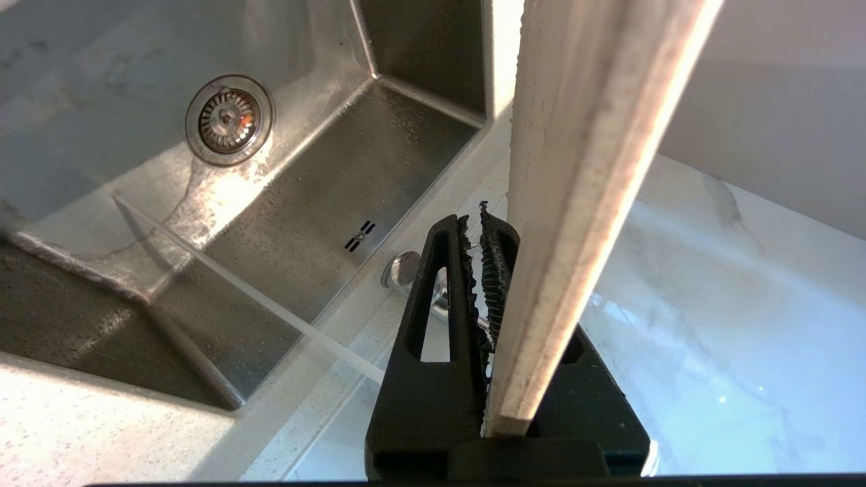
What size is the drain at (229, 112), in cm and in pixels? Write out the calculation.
True size ≈ 11.1 cm
Edge pixels: (229, 76), (229, 165)
Size in the image = 165 - 76 = 89 px
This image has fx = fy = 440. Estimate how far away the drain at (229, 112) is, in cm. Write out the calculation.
Distance = focal length × true size / size in the image = 440 × 11.1 / 89 = 54.9 cm
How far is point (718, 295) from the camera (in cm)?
58.7
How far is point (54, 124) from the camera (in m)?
0.396
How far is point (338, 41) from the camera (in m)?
0.612
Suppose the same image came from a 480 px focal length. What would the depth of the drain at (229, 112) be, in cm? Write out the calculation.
Distance = focal length × true size / size in the image = 480 × 11.1 / 89 = 59.9 cm
